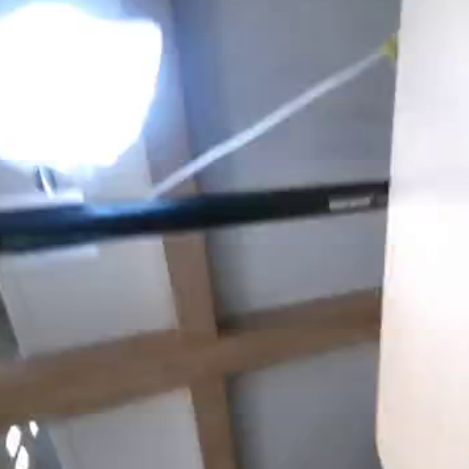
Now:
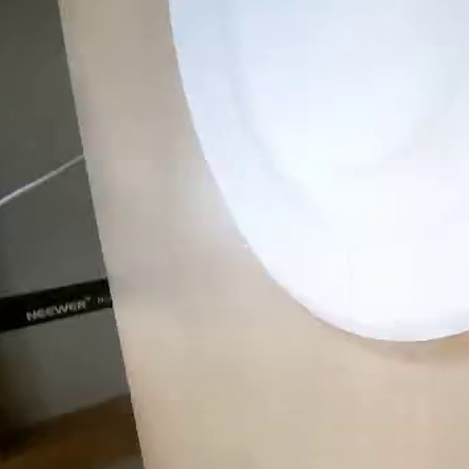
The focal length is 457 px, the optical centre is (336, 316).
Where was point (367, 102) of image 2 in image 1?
out of view
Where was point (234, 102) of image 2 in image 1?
out of view
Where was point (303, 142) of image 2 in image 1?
out of view
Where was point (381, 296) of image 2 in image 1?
out of view
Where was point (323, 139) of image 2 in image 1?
out of view
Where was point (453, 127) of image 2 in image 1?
out of view
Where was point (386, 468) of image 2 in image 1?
out of view
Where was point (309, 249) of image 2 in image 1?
out of view
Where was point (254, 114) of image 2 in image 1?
out of view
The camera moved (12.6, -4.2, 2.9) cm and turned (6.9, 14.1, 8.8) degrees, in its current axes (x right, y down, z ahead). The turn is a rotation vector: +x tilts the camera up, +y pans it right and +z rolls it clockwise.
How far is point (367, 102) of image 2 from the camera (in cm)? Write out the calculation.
In image 1: out of view, so can't triangulate
Depth by eye: about 12.9 cm
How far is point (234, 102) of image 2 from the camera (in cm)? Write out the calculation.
In image 1: out of view, so can't triangulate
Depth by eye: about 17.2 cm
